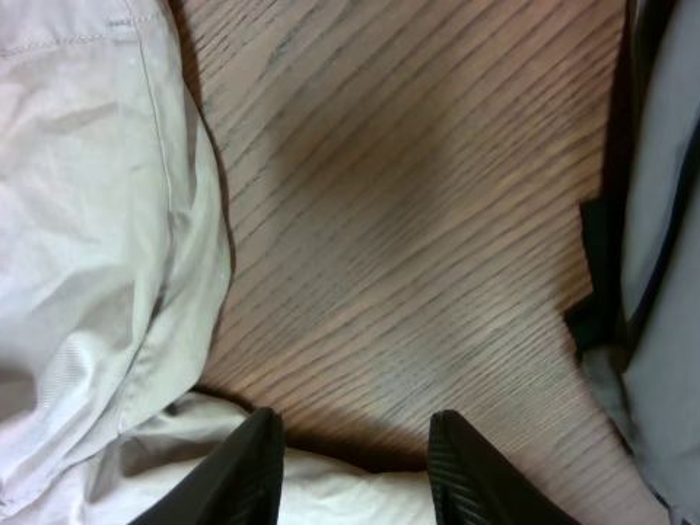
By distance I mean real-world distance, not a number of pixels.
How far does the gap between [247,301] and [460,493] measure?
199 mm

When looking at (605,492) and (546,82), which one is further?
(605,492)

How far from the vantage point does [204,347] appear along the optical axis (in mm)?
258

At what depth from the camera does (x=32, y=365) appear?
25.3 centimetres

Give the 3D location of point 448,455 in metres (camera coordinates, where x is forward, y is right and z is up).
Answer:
(0.079, 0.016, -0.032)

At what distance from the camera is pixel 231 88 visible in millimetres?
221

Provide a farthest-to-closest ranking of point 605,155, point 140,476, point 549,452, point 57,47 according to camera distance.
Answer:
1. point 549,452
2. point 140,476
3. point 605,155
4. point 57,47

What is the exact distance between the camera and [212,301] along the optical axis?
25.1 cm

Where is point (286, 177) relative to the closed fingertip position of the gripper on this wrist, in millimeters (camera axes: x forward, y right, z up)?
(141, -32, 77)

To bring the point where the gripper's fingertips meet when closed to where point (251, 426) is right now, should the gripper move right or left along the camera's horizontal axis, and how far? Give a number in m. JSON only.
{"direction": "left", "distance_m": 0.018}

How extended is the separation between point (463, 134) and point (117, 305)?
0.196 metres

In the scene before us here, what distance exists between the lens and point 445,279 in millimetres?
258

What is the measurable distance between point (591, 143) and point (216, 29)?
7.44 inches

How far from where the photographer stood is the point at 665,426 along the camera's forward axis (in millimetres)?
234

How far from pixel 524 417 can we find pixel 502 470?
0.821 feet

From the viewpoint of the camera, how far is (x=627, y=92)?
0.228 m

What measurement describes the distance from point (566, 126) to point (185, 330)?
0.222 m

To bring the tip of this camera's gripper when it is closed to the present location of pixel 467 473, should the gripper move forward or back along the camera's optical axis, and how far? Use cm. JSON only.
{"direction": "back", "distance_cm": 2.8}

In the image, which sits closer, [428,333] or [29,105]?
[29,105]

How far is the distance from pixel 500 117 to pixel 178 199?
162 mm

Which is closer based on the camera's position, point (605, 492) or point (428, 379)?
point (428, 379)

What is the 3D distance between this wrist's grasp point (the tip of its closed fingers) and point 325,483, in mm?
205

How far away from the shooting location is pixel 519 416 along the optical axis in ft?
0.957

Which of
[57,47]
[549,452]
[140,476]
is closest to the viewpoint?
[57,47]

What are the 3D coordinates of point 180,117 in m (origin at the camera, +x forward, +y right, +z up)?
(0.218, -0.078, 0.067)

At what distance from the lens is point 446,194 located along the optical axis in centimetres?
24.3

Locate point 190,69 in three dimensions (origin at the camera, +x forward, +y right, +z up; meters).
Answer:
(0.217, -0.073, 0.089)
